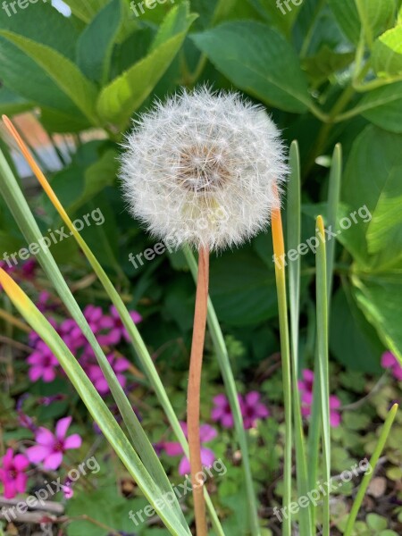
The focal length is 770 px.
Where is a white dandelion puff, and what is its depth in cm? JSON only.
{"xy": [203, 170], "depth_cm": 24.5}
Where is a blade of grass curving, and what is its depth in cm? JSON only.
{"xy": [294, 326], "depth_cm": 29.7}
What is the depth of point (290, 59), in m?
0.338
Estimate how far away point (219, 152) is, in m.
0.248
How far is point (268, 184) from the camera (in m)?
0.254
